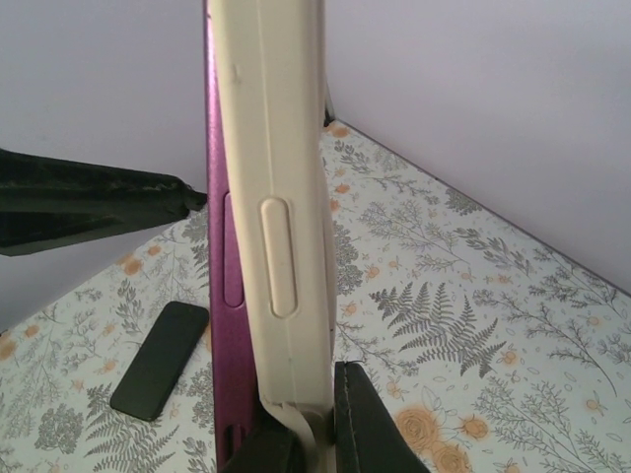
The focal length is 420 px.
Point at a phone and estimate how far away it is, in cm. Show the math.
Pixel: (155, 370)
Opposite edges: (130, 415), (188, 304)
Span in the image = √((188 - 130)² + (415 - 304)²) = 125 px
True span ≈ 14.6 cm
Distance from the camera = focal length × true span / span in the image = 420 × 14.6 / 125 = 49.1 cm
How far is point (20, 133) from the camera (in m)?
0.545
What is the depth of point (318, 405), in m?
0.068
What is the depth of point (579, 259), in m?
0.481
